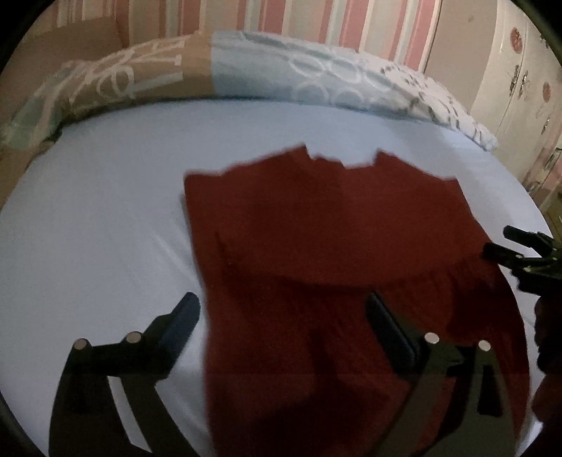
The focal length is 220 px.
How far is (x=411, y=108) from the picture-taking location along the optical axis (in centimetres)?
47.4

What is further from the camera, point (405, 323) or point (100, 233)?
point (100, 233)

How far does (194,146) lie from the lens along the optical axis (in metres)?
0.297

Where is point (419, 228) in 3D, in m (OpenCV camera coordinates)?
(0.158, -0.003, 0.214)

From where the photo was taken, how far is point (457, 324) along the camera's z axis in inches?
5.72

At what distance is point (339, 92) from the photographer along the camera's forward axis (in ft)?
1.457

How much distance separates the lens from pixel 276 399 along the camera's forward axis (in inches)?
4.29

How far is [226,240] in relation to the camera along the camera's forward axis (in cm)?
18.5

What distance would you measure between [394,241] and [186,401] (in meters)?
0.231

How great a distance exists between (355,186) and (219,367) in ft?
0.768

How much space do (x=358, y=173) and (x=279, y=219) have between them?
0.138 meters

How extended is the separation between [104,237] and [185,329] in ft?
0.575

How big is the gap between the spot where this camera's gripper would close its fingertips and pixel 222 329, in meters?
0.052

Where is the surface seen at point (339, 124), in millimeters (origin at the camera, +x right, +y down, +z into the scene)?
(121, -223, 405)

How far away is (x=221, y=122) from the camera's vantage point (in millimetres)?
356

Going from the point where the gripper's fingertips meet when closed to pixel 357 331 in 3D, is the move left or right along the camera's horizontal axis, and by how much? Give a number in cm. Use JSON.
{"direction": "right", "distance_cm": 5.7}

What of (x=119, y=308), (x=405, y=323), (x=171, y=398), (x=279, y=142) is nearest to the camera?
(x=405, y=323)

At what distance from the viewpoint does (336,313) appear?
152 millimetres

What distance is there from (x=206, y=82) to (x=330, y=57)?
1.046 feet

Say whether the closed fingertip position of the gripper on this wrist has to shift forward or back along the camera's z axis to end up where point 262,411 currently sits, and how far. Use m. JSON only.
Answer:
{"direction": "back", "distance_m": 0.028}

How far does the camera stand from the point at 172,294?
15.7 cm

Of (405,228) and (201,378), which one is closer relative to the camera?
(201,378)

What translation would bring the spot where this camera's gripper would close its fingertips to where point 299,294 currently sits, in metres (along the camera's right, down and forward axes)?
(0.014, 0.012, 0.028)

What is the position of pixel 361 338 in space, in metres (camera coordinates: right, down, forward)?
(0.060, 0.080, 0.139)

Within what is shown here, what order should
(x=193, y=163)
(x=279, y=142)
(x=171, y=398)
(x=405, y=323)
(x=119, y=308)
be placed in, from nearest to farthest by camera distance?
(x=405, y=323), (x=171, y=398), (x=119, y=308), (x=193, y=163), (x=279, y=142)

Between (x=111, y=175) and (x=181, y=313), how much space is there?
11.02 inches

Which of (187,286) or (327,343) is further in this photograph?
(187,286)
